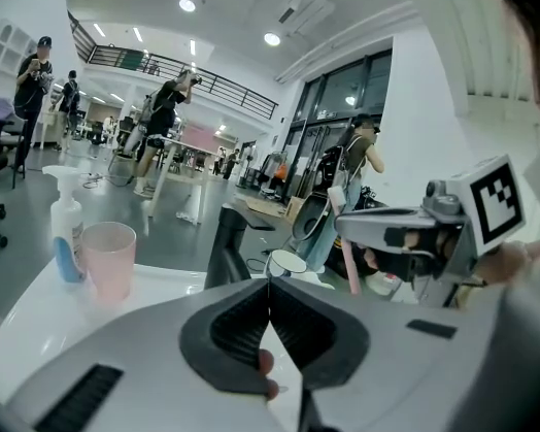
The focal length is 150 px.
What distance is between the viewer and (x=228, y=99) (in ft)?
15.14

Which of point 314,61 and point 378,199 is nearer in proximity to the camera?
point 378,199

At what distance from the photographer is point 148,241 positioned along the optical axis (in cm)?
98.3

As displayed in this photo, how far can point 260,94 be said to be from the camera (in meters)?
4.93

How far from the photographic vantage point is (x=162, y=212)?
4.770 ft

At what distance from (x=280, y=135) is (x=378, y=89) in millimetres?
3241

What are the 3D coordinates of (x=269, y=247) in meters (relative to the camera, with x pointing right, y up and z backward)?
(-0.005, -0.342, -1.646)

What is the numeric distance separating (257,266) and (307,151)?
373.3 centimetres

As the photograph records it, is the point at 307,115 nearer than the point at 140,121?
No

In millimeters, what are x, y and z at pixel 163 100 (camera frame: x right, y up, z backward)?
(-1238, 1311, -1279)

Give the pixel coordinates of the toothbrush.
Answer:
(352, 263)

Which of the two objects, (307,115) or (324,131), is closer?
(324,131)

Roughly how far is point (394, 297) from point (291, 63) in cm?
696.0

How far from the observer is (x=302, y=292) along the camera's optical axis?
8.5 cm

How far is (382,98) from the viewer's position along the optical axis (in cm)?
225.4

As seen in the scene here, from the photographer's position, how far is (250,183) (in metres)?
5.50

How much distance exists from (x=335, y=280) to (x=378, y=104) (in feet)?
11.27

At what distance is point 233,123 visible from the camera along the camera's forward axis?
5.35 meters
